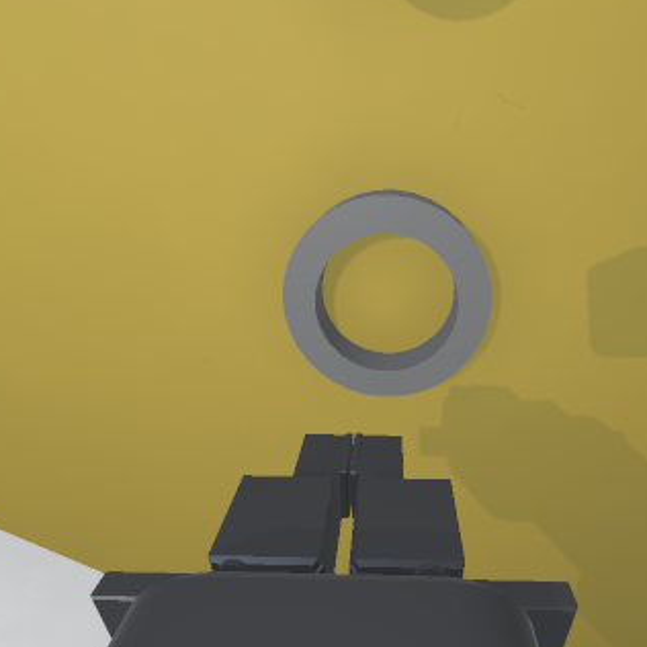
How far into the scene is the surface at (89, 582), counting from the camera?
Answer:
51.3cm.
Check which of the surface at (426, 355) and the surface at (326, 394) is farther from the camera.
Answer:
The surface at (326, 394).
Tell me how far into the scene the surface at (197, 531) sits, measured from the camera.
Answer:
35.4cm.
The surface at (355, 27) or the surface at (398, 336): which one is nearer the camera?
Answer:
The surface at (355, 27).
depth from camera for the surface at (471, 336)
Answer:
22.9cm.
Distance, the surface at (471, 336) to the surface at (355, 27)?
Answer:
15.1cm.
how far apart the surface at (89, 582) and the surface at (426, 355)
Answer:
51.7cm.
